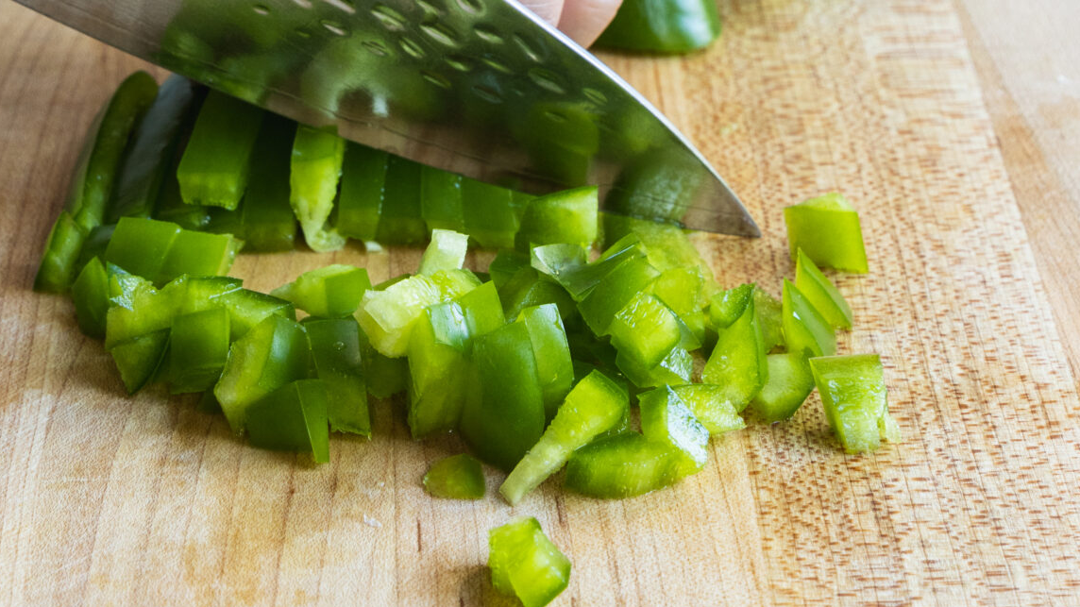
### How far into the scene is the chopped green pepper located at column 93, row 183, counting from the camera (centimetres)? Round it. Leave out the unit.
56

